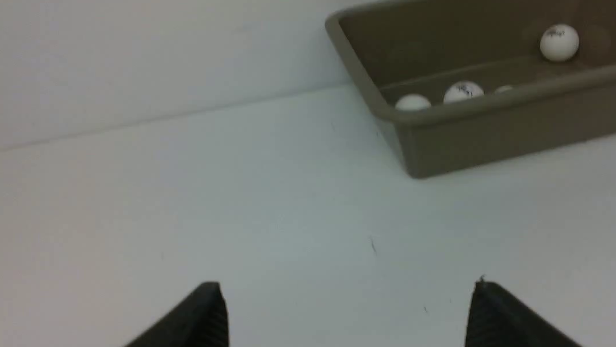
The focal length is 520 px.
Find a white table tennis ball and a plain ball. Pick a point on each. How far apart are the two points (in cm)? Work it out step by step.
White table tennis ball: at (561, 39), depth ≈ 57.1 cm
Plain ball: at (412, 100), depth ≈ 50.6 cm
Gap in the image plane ≈ 18.8 cm
Depth gap = 57.1 - 50.6 = 6.5 cm
Total distance = sqrt(gap in the image plane^2 + depth gap^2) = sqrt(18.8^2 + 6.5^2) = 19.9 cm
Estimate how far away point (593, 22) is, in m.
0.573
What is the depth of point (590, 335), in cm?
33.2
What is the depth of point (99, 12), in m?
0.504
